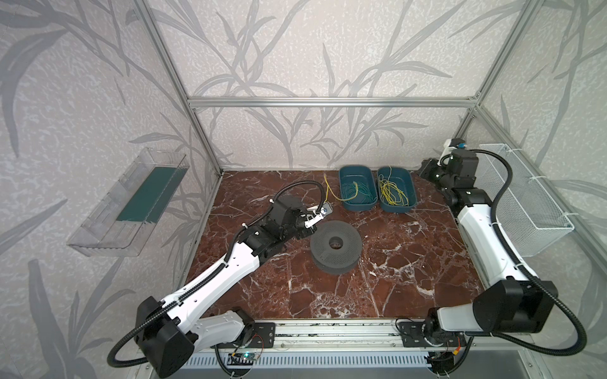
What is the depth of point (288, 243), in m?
0.969
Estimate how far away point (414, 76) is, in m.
0.914
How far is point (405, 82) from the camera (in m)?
0.932
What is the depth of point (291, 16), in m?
0.761
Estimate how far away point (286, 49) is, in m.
0.834
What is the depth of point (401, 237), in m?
0.991
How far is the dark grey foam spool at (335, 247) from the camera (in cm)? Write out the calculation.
Edges: (310, 247), (360, 247)
Real span ≈ 18.9 cm
Span in the image = 360 - 310 = 50 px
Focal length ≈ 230 px
Distance = focal length × real span / span in the image = 230 × 18.9 / 50 = 86.9 cm
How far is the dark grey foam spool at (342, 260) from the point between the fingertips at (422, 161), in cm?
45.0
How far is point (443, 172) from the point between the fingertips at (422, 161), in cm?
14.7
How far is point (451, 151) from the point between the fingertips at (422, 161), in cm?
20.0
